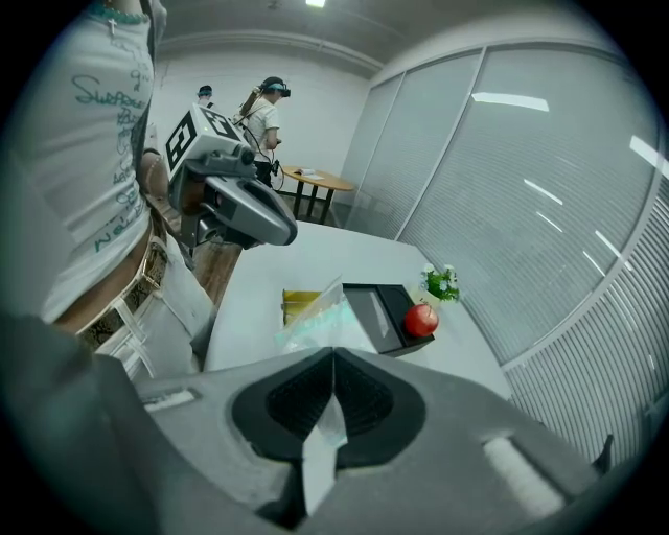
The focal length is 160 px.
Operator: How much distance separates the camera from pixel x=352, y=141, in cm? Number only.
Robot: 230.6
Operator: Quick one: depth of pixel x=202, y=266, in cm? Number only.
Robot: 121.3
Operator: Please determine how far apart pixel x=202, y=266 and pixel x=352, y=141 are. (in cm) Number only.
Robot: 289.4
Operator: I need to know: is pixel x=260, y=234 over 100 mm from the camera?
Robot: Yep
